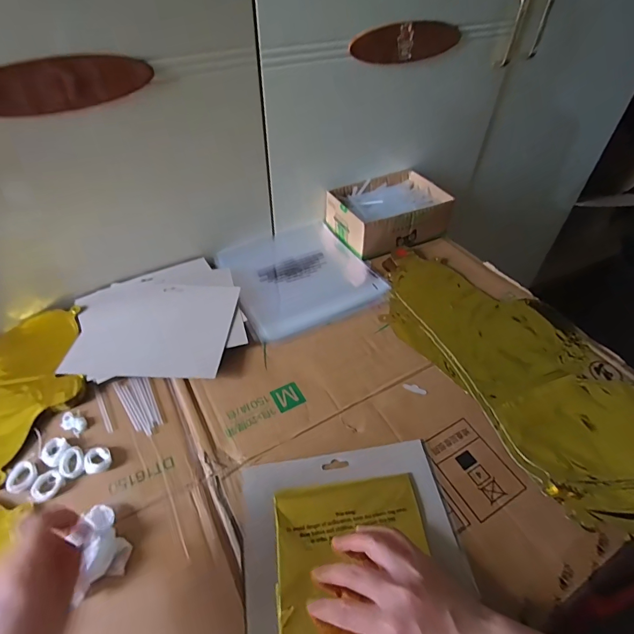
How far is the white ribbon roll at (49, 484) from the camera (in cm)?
38.0
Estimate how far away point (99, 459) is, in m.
0.395
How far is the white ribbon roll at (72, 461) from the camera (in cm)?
39.4
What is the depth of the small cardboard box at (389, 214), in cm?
67.7
